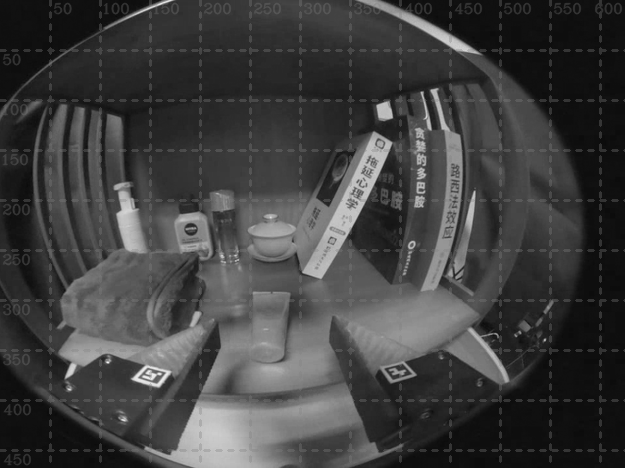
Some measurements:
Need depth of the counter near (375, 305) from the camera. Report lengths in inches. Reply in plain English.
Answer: The camera is separated from the counter near (375, 305) by 9.9 inches.
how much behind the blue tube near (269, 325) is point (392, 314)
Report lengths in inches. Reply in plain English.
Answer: The extra depth of point (392, 314) over the blue tube near (269, 325) is 2.4 inches.
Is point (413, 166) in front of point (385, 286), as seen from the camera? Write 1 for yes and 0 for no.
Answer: 1
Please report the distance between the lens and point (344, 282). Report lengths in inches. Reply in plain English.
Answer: In camera coordinates, point (344, 282) has a depth of 12.0 inches.
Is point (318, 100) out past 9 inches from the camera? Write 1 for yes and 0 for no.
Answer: 1
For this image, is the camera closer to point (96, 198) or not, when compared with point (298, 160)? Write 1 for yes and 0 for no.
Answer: 1
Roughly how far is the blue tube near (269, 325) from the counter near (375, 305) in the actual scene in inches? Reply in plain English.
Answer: The Euclidean distance from the blue tube near (269, 325) to the counter near (375, 305) measures 5.7 inches.
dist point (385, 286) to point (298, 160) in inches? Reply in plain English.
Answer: Point (385, 286) and point (298, 160) sit about 12.2 inches from each other.
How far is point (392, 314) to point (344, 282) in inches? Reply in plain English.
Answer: Going straight from point (392, 314) to point (344, 282) covers 3.7 inches.
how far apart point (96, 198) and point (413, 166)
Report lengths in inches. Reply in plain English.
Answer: distance from point (96, 198) to point (413, 166) is roughly 17.9 inches
